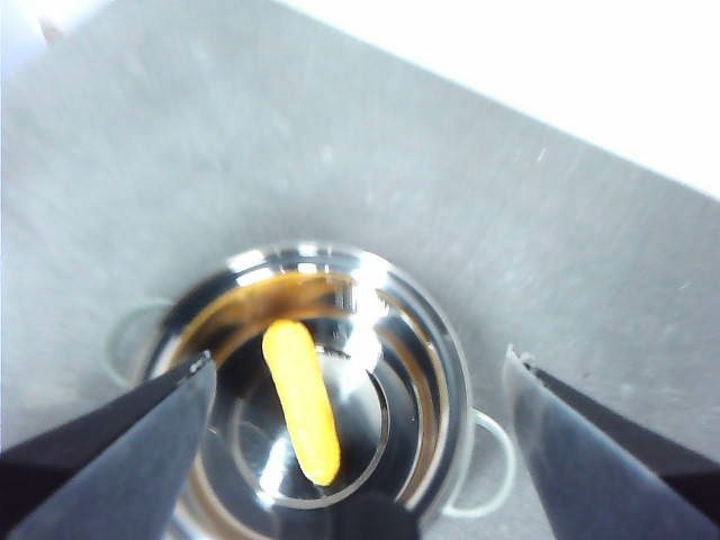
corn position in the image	x=302, y=398
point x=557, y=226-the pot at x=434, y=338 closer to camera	pot at x=434, y=338
